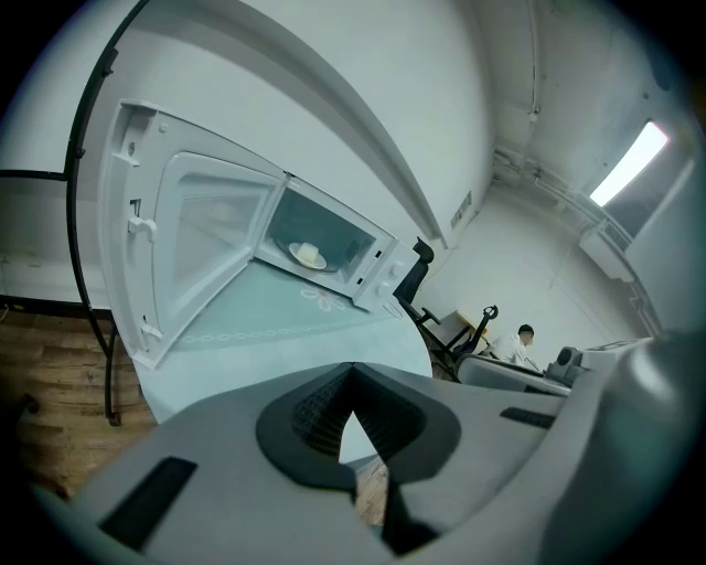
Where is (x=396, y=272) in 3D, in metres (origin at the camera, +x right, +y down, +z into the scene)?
(0.132, -0.030, 0.487)

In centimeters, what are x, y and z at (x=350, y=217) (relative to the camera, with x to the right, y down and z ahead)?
(-0.5, -16.9, 42.3)

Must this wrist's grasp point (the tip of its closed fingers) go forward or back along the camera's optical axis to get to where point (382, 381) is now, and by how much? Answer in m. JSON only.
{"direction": "back", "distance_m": 0.030}

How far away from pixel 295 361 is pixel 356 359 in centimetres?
14.7

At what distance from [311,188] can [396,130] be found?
0.75 m

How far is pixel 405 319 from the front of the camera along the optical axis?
73.1cm

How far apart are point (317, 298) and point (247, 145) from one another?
680 millimetres

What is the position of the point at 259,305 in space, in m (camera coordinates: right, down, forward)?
(-0.198, 0.050, 0.328)

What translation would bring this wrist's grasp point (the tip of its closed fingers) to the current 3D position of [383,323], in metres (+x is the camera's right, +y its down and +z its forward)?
(0.102, 0.096, 0.468)

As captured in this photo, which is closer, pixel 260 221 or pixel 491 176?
pixel 260 221

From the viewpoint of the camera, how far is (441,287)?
104.09 inches

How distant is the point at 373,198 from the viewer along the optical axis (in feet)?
3.57

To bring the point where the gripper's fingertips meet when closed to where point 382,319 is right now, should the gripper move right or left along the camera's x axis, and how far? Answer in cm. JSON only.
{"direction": "right", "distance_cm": 10.3}

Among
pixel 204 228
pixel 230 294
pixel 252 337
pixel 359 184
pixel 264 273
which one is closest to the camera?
pixel 204 228

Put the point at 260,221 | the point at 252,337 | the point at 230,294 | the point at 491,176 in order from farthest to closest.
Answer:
the point at 491,176 → the point at 260,221 → the point at 230,294 → the point at 252,337

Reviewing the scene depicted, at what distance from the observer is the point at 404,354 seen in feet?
1.58

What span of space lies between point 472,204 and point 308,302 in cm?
270.2

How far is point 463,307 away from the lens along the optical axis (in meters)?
2.38

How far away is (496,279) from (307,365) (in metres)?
2.90

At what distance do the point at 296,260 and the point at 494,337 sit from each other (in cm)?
291.0

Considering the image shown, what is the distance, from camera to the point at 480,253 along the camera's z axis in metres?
2.25

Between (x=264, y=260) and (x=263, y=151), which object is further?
(x=263, y=151)

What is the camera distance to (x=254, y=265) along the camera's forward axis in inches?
16.64

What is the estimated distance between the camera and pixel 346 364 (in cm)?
10.2

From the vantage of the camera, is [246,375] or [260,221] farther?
[260,221]

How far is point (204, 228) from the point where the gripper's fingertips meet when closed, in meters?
0.23

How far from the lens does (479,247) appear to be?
89.37 inches
